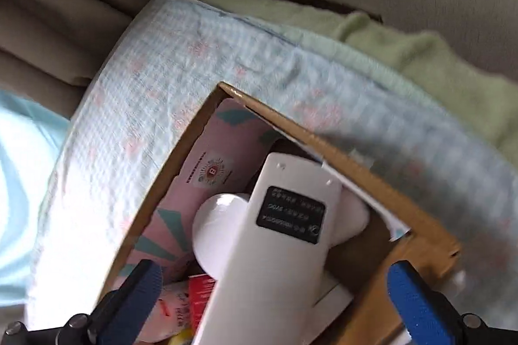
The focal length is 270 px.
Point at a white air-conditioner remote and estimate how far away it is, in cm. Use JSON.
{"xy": [246, 343], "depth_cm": 13.0}
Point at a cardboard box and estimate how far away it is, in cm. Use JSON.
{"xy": [365, 275], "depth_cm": 19.3}
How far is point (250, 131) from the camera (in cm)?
20.0
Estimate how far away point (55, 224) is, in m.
0.477
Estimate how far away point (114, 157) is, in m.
0.382
